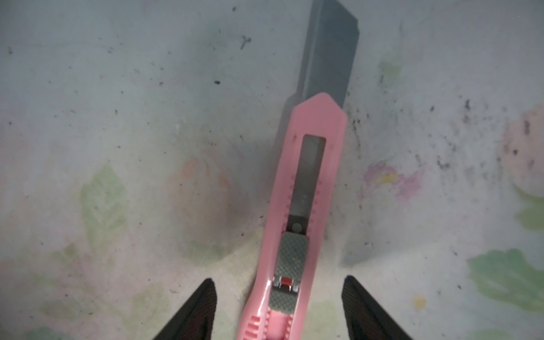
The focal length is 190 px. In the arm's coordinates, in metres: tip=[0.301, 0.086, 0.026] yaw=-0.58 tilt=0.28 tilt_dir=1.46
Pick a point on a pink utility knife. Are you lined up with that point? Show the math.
Pink utility knife: at (276, 306)
Spot straight below the gripper: (275, 280)
Offset right in the picture ≈ 0.000 m
Offset up in the picture ≈ -0.013 m
Picture right, in the arm's axes = (cos(yaw), sin(yaw)) = (cos(-0.58), sin(-0.58)) = (0.836, -0.548)
Picture up, in the arm's axes = (-sin(yaw), cos(yaw)) = (0.548, 0.836)
Move = offset right × picture right + offset up × picture up = 0.000 × (0.836, -0.548) + (-0.013) × (0.548, 0.836) = (-0.007, -0.011) m
Goal = tip + move = (0.301, 0.086) + (-0.007, -0.011) = (0.294, 0.075) m
Length of the move = √((-0.007)² + (-0.011)²) = 0.013 m
Lined up (within 0.02 m)? 0.013 < 0.02, so yes
